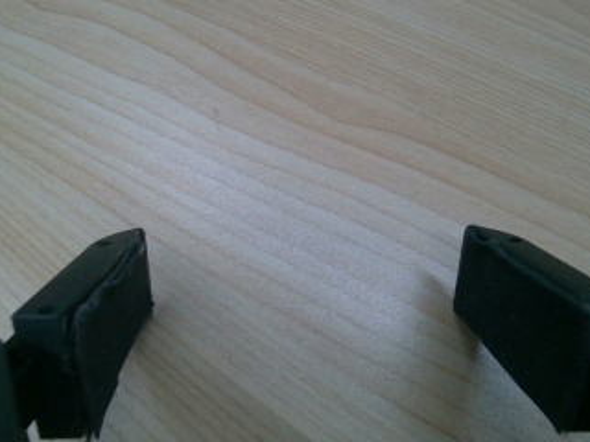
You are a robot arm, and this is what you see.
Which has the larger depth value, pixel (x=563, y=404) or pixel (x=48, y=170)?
pixel (x=48, y=170)
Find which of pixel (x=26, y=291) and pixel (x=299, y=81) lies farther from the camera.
pixel (x=299, y=81)
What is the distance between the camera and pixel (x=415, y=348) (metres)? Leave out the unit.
0.101
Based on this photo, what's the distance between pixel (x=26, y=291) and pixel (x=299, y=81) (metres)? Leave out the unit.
0.108
